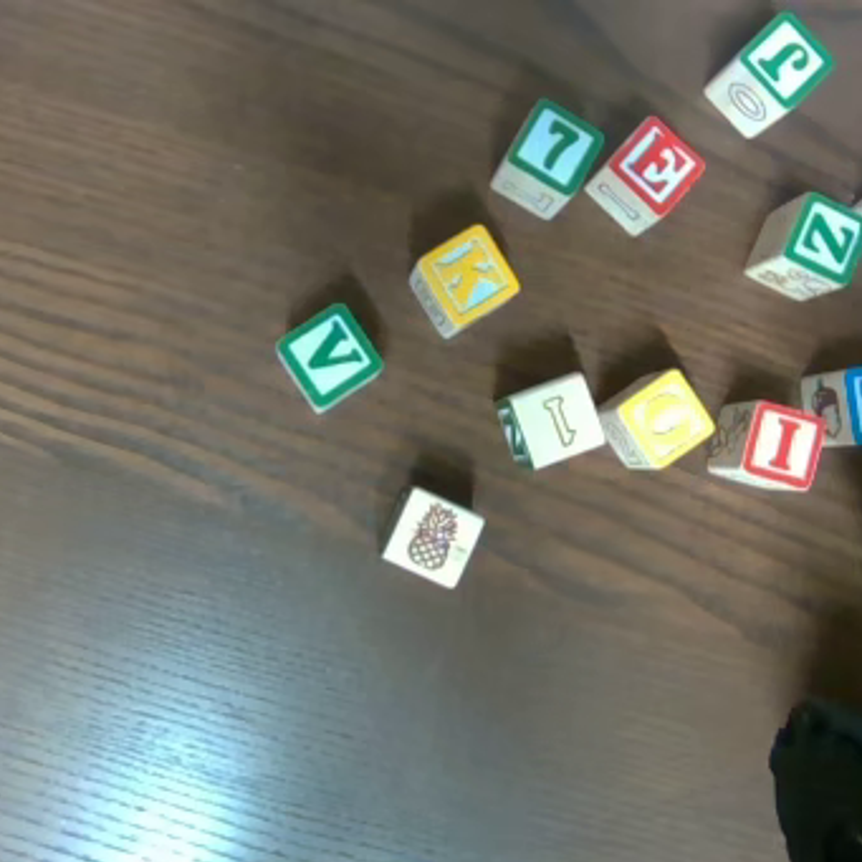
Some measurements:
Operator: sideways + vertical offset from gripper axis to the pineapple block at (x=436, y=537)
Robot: 24 mm to the right, 92 mm down
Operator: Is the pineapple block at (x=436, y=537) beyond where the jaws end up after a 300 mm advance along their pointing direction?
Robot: no
